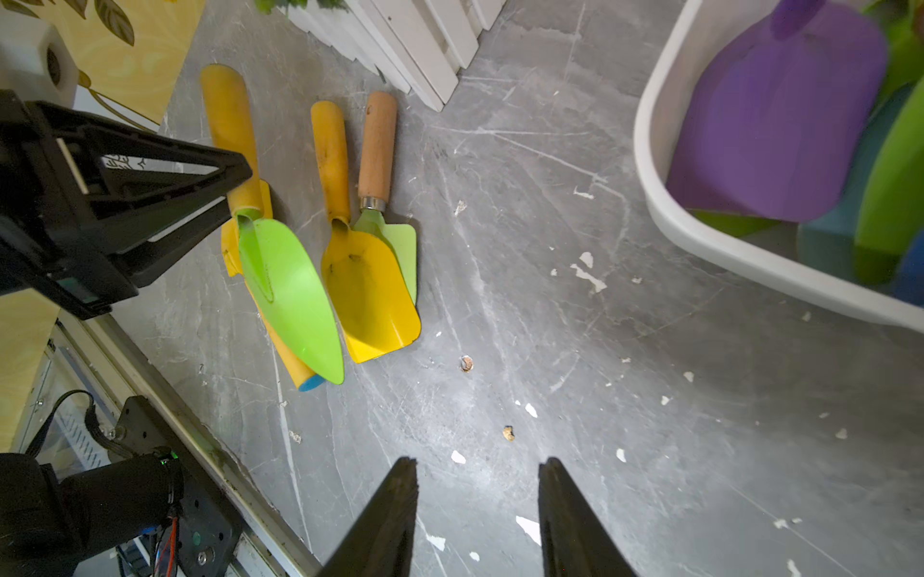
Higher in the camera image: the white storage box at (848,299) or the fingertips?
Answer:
the white storage box at (848,299)
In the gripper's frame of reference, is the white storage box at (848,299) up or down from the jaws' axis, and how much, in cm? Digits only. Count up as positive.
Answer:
3.7
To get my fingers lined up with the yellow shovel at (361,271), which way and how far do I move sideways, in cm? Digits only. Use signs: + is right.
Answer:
-8.1
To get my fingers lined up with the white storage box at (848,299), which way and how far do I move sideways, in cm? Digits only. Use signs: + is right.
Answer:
12.5
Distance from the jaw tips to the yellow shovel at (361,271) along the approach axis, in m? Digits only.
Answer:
0.152
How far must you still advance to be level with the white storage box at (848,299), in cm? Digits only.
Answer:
3.4
